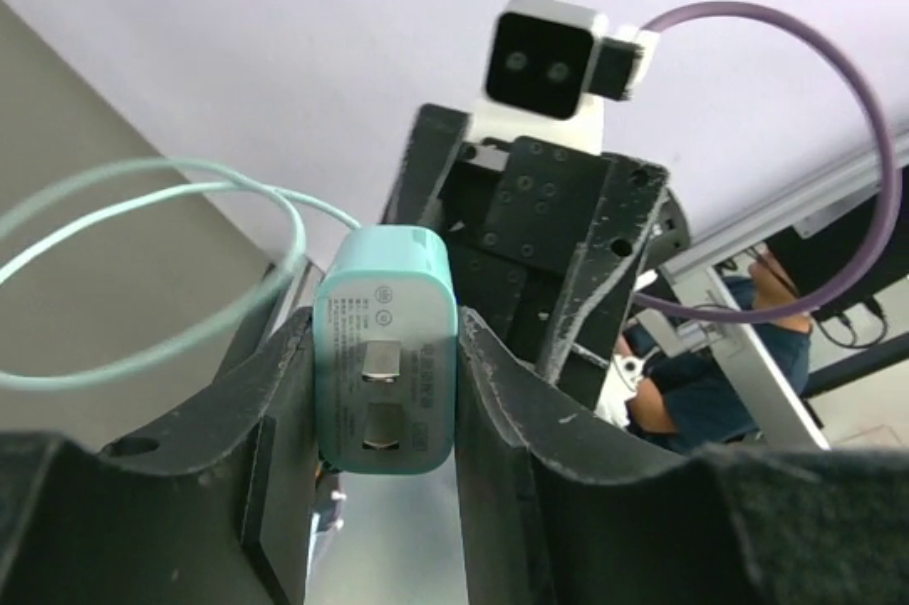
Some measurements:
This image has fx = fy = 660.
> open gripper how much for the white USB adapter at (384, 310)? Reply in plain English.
Best guess: 1.0 inches.
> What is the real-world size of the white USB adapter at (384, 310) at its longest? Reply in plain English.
Probably 2.0 inches.
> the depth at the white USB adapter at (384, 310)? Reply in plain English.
Around 4.8 inches.
